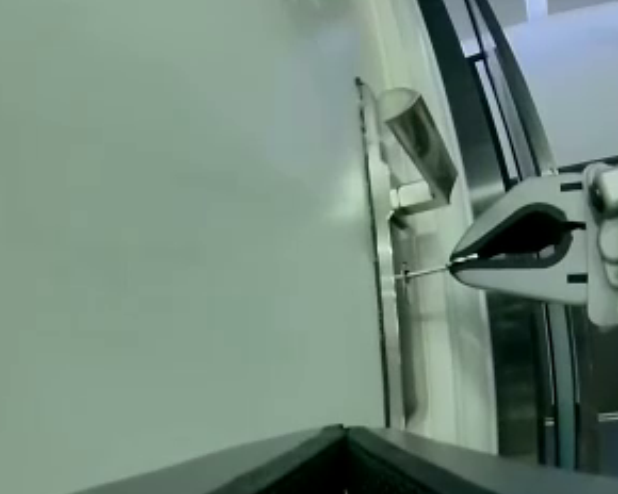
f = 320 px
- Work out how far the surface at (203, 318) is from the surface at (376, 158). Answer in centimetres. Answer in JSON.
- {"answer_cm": 21.4}
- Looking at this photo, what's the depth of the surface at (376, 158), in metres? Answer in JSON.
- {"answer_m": 0.274}
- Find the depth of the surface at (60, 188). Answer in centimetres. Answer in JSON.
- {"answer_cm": 8.1}
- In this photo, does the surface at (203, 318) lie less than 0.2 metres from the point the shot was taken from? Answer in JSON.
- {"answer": true}
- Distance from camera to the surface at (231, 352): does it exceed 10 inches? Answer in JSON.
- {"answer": false}
